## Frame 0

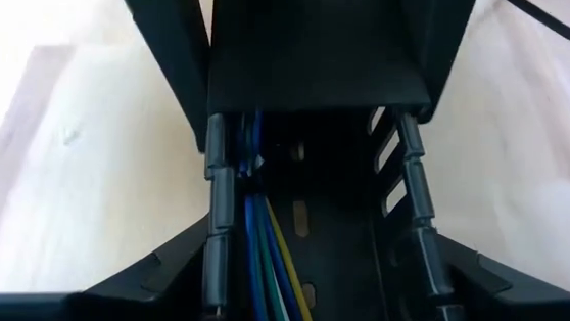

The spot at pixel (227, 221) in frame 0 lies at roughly 0.069 m from the camera.
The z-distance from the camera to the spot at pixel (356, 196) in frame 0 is 0.107 m.
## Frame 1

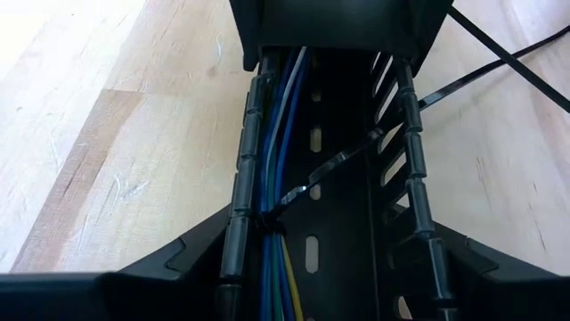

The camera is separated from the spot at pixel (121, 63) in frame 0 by 0.131 m.
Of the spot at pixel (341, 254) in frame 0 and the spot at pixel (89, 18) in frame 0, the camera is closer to the spot at pixel (341, 254) in frame 0.
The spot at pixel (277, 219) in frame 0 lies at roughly 0.103 m from the camera.
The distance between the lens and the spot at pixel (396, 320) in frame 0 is 0.090 m.
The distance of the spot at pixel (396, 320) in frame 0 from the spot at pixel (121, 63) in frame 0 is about 0.133 m.
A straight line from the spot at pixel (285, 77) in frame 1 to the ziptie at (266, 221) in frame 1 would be 0.049 m long.
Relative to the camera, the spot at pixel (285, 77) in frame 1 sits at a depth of 0.100 m.
